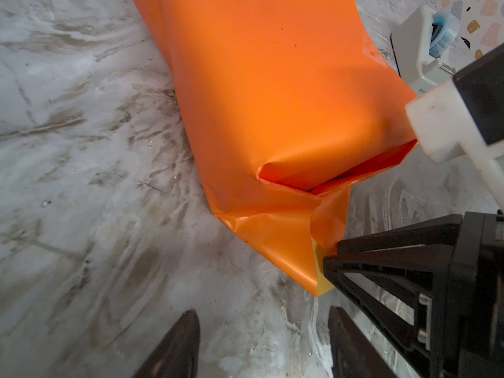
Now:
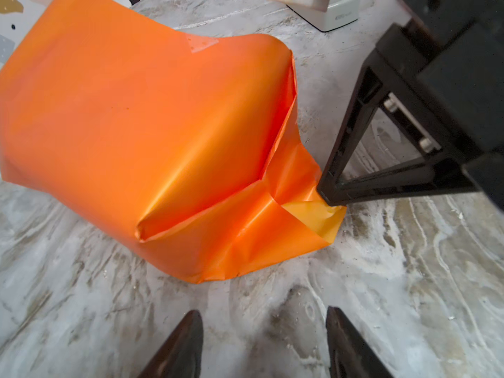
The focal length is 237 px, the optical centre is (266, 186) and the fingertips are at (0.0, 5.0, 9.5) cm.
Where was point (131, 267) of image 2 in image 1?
[178, 158]
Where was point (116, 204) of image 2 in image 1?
[253, 128]
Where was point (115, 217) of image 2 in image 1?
[247, 139]
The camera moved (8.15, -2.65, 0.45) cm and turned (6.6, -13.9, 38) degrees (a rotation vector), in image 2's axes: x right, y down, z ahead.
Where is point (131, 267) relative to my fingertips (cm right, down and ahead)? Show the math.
Same point in image 1: (178, 158)
Lens distortion: small
With the camera's turn undone = (178, 158) rotated by (-6.6, 13.9, -38) degrees = (245, 223)
Shift in x = 245 − 131 = 114 px
Pixels from centre = 245 − 266 = -21 px
Depth = (focal length × move right − pixels from centre × move ahead) / shift = (237 × 8.15 − (-21) × 0.45) / 114 = (1931.55 − (-9.45)) / 114 = 1941 / 114 = 17.0 cm
Right of the camera ≈ -9.6 cm
Down from the camera ≈ 5.4 cm
Offset = (right, down, depth) − fingertips = (-9.6, 5.4, 17.0) − (0.0, 5.0, 9.5) = (-9.6, 0.4, 7.5) cm
Is that point where the fingertips would close? no
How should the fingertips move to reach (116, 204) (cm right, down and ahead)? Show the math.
Same point in image 1: (253, 128)
Lens distortion: small
With the camera's turn undone = (253, 128) rotated by (-6.6, 13.9, -38) degrees = (283, 156)
Shift in x = 283 − 116 = 167 px
Pixels from centre = 283 − 266 = 17 px
Depth = (focal length × move right − pixels from centre × move ahead) / shift = (237 × 8.15 − 17 × 0.45) / 167 = (1931.55 − 7.65) / 167 = 1923.9 / 167 = 11.5 cm
Right of the camera = (x − centre x) × depth / focal length = (116 − 266) × 11.5 / 237 = -7.3 cm
Down from the camera = (y − centre y) × depth / focal length = (204 − 186) × 11.5 / 237 = 0.9 cm
Offset = (right, down, depth) − fingertips = (-7.3, 0.9, 11.5) − (0.0, 5.0, 9.5) = (-7.3, -4.1, 2.0) cm
Is that point where the fingertips would close? no
